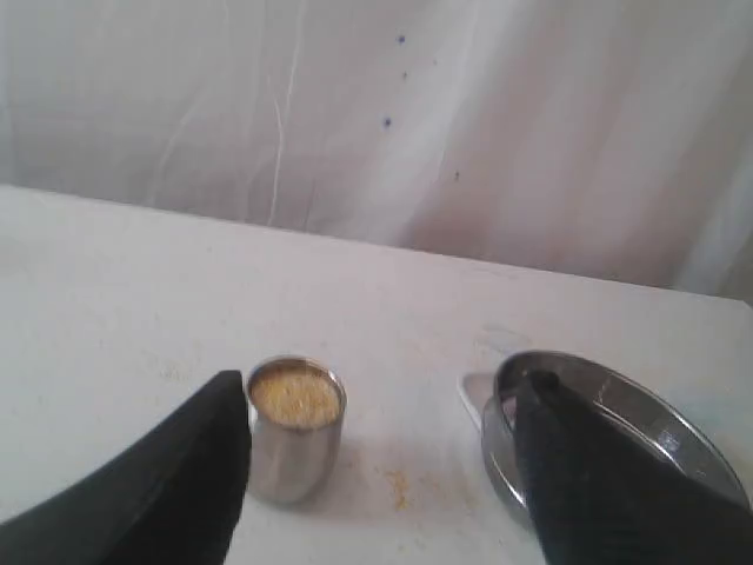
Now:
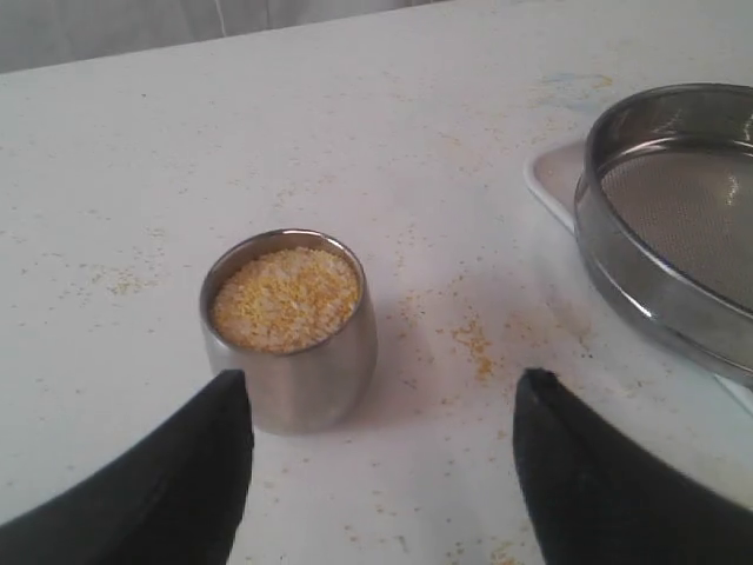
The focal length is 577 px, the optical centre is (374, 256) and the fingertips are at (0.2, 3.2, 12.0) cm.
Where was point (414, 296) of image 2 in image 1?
[364, 440]
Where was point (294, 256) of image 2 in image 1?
[305, 378]
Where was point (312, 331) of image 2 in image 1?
[308, 422]
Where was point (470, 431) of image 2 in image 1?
[381, 540]
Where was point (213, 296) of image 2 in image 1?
[252, 385]
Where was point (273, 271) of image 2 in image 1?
[291, 382]
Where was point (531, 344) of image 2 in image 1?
[434, 496]
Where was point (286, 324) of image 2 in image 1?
[294, 414]
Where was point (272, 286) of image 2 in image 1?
[289, 390]
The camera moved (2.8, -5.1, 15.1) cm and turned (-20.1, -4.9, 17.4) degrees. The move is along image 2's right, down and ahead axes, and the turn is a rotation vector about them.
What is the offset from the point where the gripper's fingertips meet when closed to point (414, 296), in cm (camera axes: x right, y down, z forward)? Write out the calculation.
Match in image 1: (364, 440)
Lens distortion: small
Corrected for the turn = (364, 440) rotated by (20.1, 4.9, -17.4) degrees = (436, 222)
Parallax in y = 222 - 296 = -74 px
Pixels from centre = 222 - 256 = -34 px
Depth = (focal length * move down - pixels from centre * move ahead) / parallax = (577 * (-5.1) - (-34) * 15.1) / (-74) = (-2942.7 - (-513.4)) / (-74) = -2429.3 / (-74) = 32.8 cm
Right of the camera = (x - centre x) * depth / focal length = (414 - 374) * 32.8 / 577 = 2.3 cm
Down from the camera = (y - centre y) * depth / focal length = (296 - 256) * 32.8 / 577 = 2.3 cm
From the fingertips = (right, down, depth) - fingertips = (2.3, 2.3, 32.8) - (0.2, 3.2, 12.0) = (2.1, -0.9, 20.8) cm
Is that point where the fingertips would close? no
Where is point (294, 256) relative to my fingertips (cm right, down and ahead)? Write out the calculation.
Match in image 1: (305, 378)
Lens distortion: small
Corrected for the turn = (305, 378) rotated by (20.1, 4.9, -17.4) degrees = (363, 183)
Parallax in y = 183 - 256 = -73 px
Pixels from centre = 183 - 256 = -73 px
Depth = (focal length * move down - pixels from centre * move ahead) / parallax = (577 * (-5.1) - (-73) * 15.1) / (-73) = (-2942.7 - (-1102.3)) / (-73) = -1840.4 / (-73) = 25.2 cm
Right of the camera = (x - centre x) * depth / focal length = (294 - 374) * 25.2 / 577 = -3.5 cm
Down from the camera = (y - centre y) * depth / focal length = (256 - 256) * 25.2 / 577 = 0.0 cm
From the fingertips = (right, down, depth) - fingertips = (-3.5, 0.0, 25.2) - (0.2, 3.2, 12.0) = (-3.7, -3.2, 13.2) cm
Is that point where the fingertips would close? no
